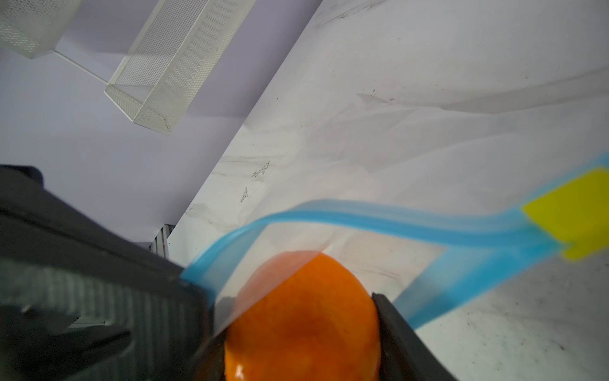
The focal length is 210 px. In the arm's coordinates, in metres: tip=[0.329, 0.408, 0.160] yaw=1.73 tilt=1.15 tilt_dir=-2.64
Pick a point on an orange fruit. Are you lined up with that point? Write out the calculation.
Orange fruit: pixel (306, 317)
Where the gripper would land if it went straight down: (298, 306)
Gap right in the image ≈ 0.014 m
Gap up in the image ≈ -0.004 m
Image right, in the arm's axes = (cos(yaw), sin(yaw)) = (cos(1.73), sin(1.73)) = (-0.159, 0.987)
Image up, in the arm's axes = (-sin(yaw), cos(yaw)) = (-0.987, -0.159)
Move = gap right × image right + gap up × image up = 0.014 × (-0.159, 0.987) + (-0.004) × (-0.987, -0.159) = (0.002, 0.014) m
New position = tip + move = (0.329, 0.408) + (0.002, 0.014) = (0.331, 0.422) m
Length of the move = √(0.002² + 0.014²) = 0.014 m
Lined up (within 0.02 m)? 0.014 < 0.02, so yes
